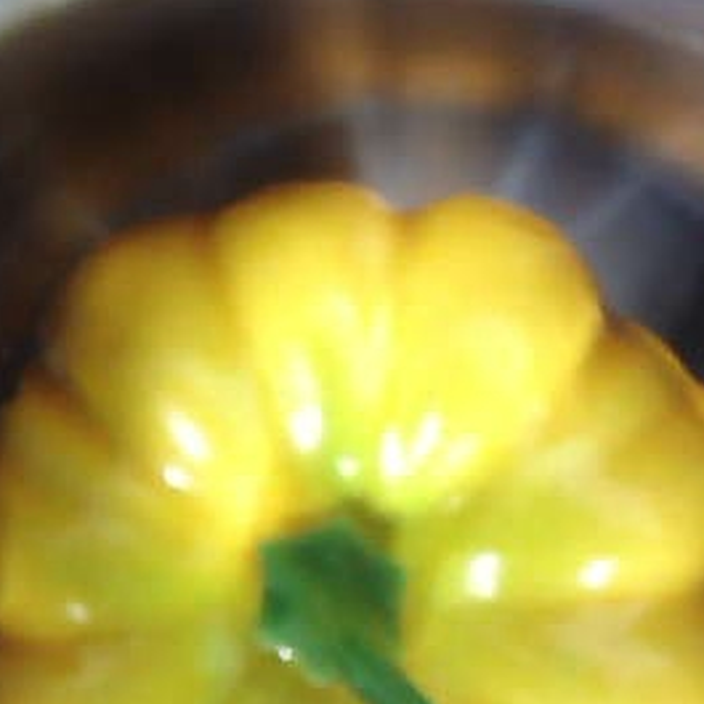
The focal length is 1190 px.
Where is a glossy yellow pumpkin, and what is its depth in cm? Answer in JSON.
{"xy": [352, 522], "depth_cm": 9.6}
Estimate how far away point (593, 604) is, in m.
0.094
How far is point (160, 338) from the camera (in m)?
0.099
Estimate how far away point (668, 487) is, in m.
0.097
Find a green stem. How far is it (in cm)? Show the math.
Pixel: (346, 617)
Endpoints: (269, 647), (399, 617)
Span in pixels = sqrt((399 - 269)^2 + (647 - 617)^2) = 133 px
True span ≈ 1.0 cm
Distance = focal length * true span / span in pixels = 1190 * 1.0 / 133 = 8.9 cm
